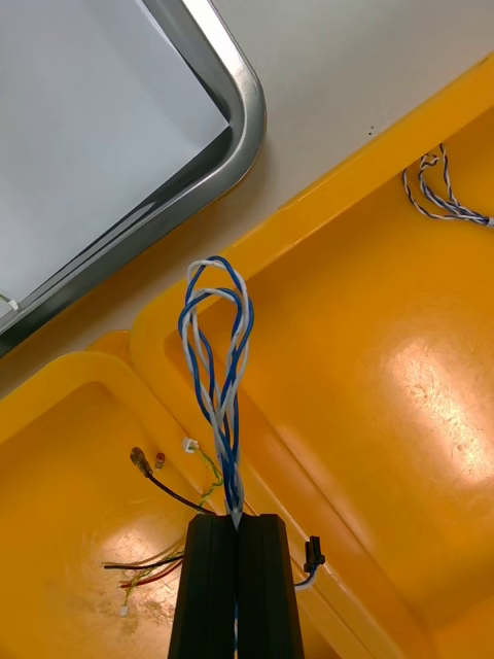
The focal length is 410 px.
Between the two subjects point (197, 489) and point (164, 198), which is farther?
point (164, 198)

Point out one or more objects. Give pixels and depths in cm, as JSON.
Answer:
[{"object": "yellow bins", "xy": [391, 391], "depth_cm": 25.4}]

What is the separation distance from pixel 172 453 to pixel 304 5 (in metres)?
0.234

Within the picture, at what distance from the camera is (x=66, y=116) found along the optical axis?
215 mm

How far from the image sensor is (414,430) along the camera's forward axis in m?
0.261

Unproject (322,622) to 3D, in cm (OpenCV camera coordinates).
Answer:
(4.6, 16.0, 21.9)

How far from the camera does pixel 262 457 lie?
21.6 cm

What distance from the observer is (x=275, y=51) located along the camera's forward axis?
0.211 metres

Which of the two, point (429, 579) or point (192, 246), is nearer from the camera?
point (192, 246)

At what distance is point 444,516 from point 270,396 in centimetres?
15.2

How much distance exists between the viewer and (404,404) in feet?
0.842

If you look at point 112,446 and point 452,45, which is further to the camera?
point 112,446

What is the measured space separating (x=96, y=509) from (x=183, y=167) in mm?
226

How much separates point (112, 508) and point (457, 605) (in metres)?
0.263

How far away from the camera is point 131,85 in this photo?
0.212 m

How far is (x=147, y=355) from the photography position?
17.9 cm

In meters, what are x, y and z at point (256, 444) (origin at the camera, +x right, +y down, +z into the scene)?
(0.010, 0.062, 0.220)

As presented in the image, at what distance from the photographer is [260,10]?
20.7 cm
